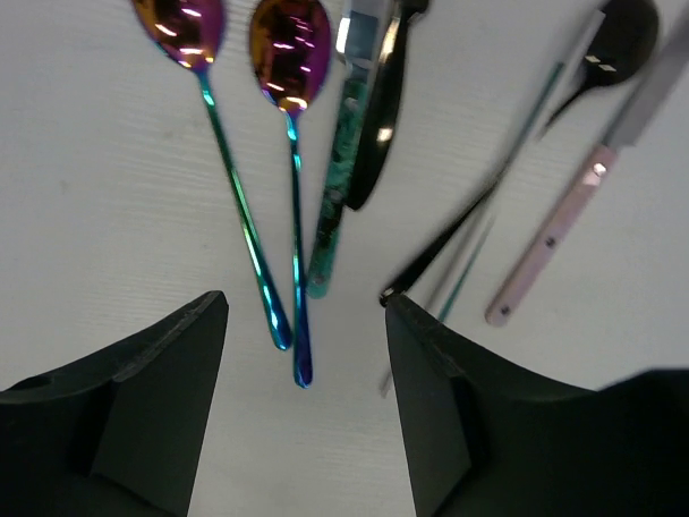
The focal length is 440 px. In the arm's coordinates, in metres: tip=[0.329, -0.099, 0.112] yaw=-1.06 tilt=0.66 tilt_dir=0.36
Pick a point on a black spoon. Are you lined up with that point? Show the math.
Black spoon: pixel (624, 41)
Spot straight below the gripper: (291, 244)
Gap right in the picture ≈ 0.164 m
Gap up in the picture ≈ 0.103 m
Picture right, in the arm's axes = (cos(yaw), sin(yaw)) = (cos(-1.06), sin(-1.06)) = (0.489, -0.872)
Picture up, in the arm's axes = (-sin(yaw), cos(yaw)) = (0.872, 0.489)
Move = gap right × picture right + gap up × picture up = 0.164 × (0.489, -0.872) + 0.103 × (0.872, 0.489) = (0.170, -0.093) m
New position = tip + move = (0.329, -0.099) + (0.170, -0.093) = (0.499, -0.192) m
Length of the move = √(0.170² + (-0.093)²) = 0.194 m
Lined up (within 0.02 m)? 0.194 ≥ 0.02, so no
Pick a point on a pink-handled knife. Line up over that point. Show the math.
Pink-handled knife: pixel (664, 71)
Spot straight below the gripper: (291, 244)
Gap right in the picture ≈ 0.195 m
Gap up in the picture ≈ 0.091 m
Picture right, in the arm's axes = (cos(yaw), sin(yaw)) = (cos(-1.06), sin(-1.06)) = (0.489, -0.872)
Picture up, in the arm's axes = (-sin(yaw), cos(yaw)) = (0.872, 0.489)
Move = gap right × picture right + gap up × picture up = 0.195 × (0.489, -0.872) + 0.091 × (0.872, 0.489) = (0.175, -0.126) m
New position = tip + move = (0.329, -0.099) + (0.175, -0.126) = (0.504, -0.225) m
Length of the move = √(0.175² + (-0.126)²) = 0.216 m
Lined up before moving (within 0.02 m)? 0.216 ≥ 0.02, so no
